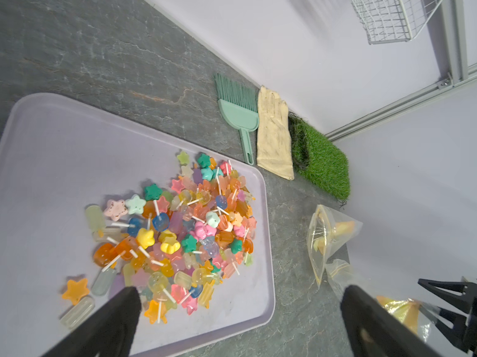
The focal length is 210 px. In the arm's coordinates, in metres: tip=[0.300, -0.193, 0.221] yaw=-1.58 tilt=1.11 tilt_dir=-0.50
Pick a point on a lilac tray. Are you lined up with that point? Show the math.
Lilac tray: pixel (34, 178)
Going straight down, the gripper lands at: (110, 290)
Gap right in the picture: about -0.092 m
Gap up in the picture: about 0.097 m
Picture right, in the arm's axes = (cos(yaw), sin(yaw)) = (cos(-1.58), sin(-1.58)) = (-0.009, -1.000)
Picture up, in the arm's axes = (-sin(yaw), cos(yaw)) = (1.000, -0.009)
Move = gap right * picture right + gap up * picture up = -0.092 * (-0.009, -1.000) + 0.097 * (1.000, -0.009) = (0.098, 0.091) m
Target = tip + move = (0.300, -0.193) + (0.098, 0.091) = (0.398, -0.102) m
Length of the move = sqrt(0.098^2 + 0.091^2) = 0.134 m
Lined up (within 0.02 m)? 0.134 >= 0.02, so no
